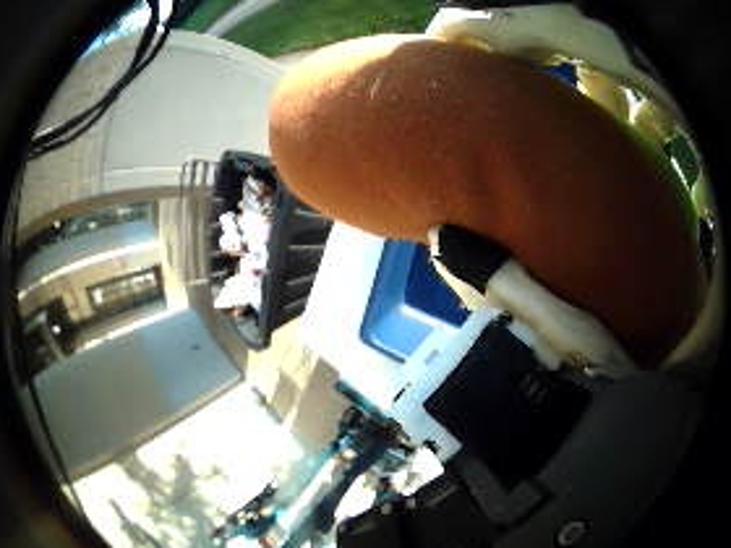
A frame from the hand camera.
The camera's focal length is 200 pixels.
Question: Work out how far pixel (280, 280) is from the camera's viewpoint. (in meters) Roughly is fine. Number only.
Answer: 0.49

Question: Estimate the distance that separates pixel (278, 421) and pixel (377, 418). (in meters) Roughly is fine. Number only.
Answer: 2.97

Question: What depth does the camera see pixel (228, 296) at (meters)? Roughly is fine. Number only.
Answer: 0.56

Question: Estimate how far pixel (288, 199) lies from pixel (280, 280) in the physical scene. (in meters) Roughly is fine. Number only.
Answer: 0.22

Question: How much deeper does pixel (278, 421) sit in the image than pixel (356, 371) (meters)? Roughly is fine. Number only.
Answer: 2.01

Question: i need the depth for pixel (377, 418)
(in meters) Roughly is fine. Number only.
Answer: 0.46

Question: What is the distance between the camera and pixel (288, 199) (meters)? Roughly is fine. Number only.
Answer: 0.36

